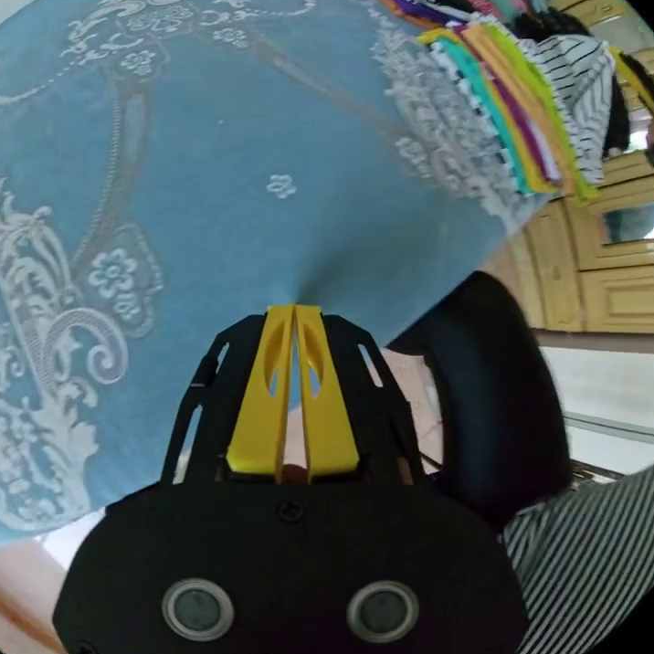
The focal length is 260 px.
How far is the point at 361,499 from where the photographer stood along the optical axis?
52mm

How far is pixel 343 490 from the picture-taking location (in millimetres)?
54

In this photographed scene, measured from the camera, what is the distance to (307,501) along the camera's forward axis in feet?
0.167

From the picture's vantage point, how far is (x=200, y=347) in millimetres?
182
